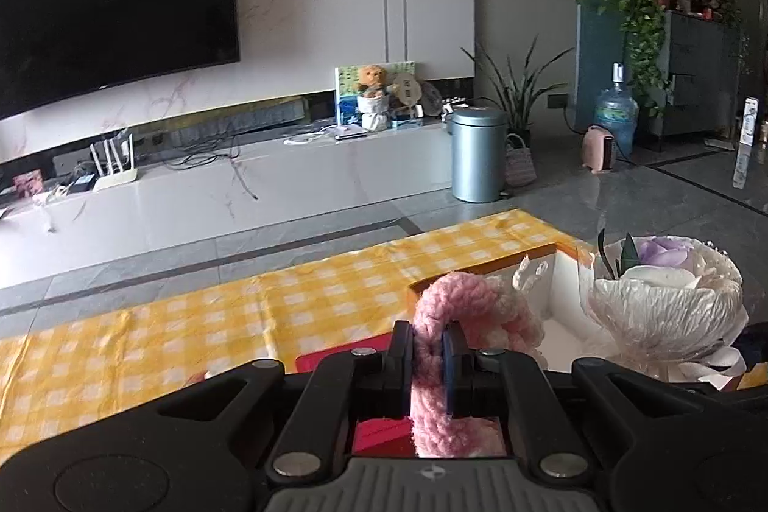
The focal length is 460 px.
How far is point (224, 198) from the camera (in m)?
1.698
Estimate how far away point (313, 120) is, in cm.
203.8
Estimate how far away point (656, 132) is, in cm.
270.7
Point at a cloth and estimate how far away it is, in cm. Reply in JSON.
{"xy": [59, 363], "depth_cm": 46.5}
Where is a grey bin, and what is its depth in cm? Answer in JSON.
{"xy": [479, 129], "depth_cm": 188.7}
